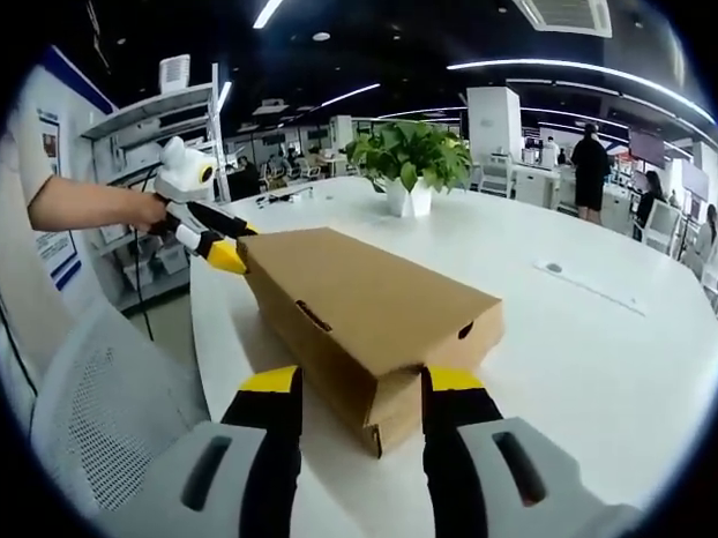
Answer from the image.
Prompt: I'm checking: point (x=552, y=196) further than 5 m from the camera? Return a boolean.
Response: False

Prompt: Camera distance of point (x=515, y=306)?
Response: About 31.1 cm.

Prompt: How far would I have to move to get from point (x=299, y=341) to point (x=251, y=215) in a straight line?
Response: About 96.7 cm.

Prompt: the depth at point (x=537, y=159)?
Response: About 385.0 cm.

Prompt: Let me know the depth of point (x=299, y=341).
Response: About 16.1 cm.

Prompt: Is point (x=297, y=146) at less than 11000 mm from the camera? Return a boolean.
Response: True

